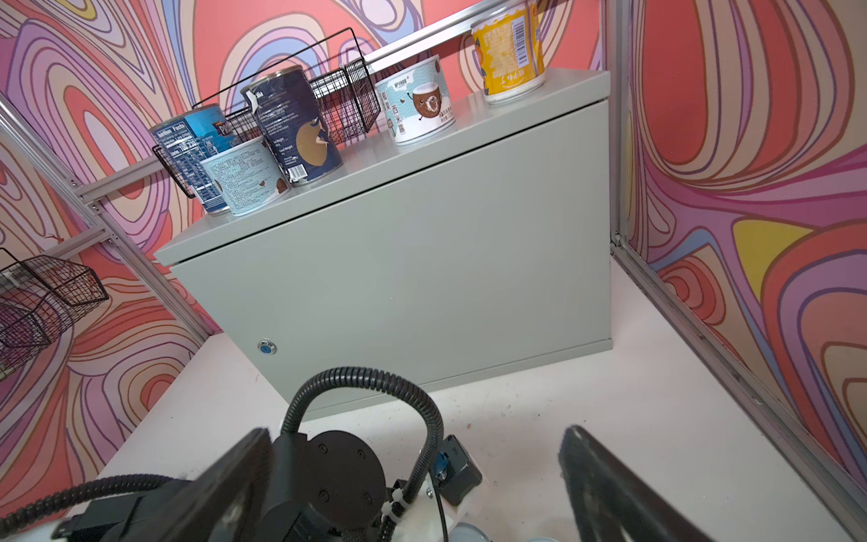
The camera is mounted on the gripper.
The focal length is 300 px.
What is the two-direction offset between the gripper axis and the yellow can near 507,38 in millimeters? Answer in JSON. Count right and up as positive.
=> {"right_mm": 93, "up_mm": 142}
Give me the depth of the yellow can near 507,38. Answer in millimeters. Answer in JSON.
=> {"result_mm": 295}
Give the two-axis move, ignoring depth, that centers the gripper on the white-teal can near 245,174. Answer in millimeters. Answer in JSON. Positive means right and up.
=> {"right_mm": -184, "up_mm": 24}
What's the forward offset of the white-teal can near 245,174 from the fingertips along the tool axis in millimeters? Answer in JSON.
=> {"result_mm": 285}
